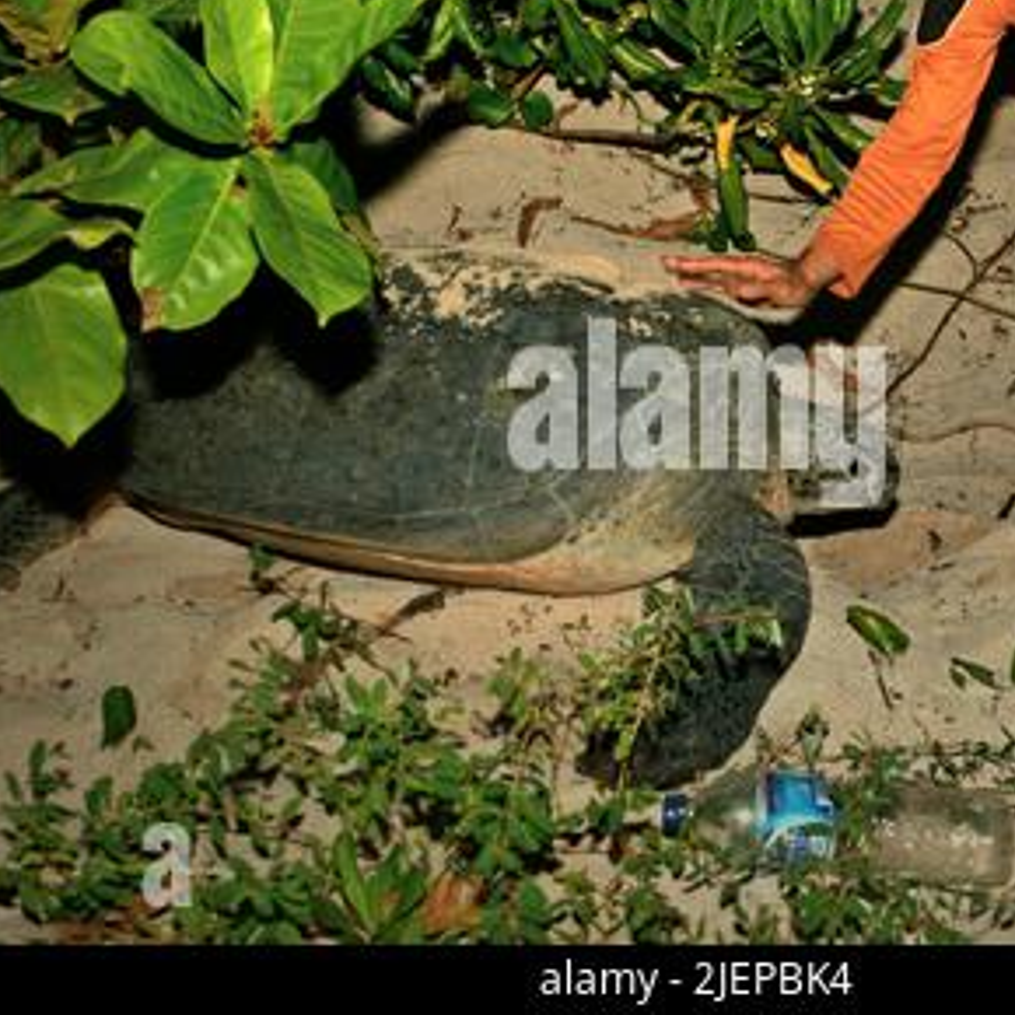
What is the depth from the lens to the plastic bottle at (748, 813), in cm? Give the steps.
Edge pixels: (658, 805), (837, 820)
Real size across the view ≈ 26.7 cm
Size in pixels = √((837 − 658)² + (820 − 805)²) = 180 px
Focal length ≈ 1290 px
Distance = focal length × real size / size in pixels = 1290 × 26.7 / 180 = 191.3 cm
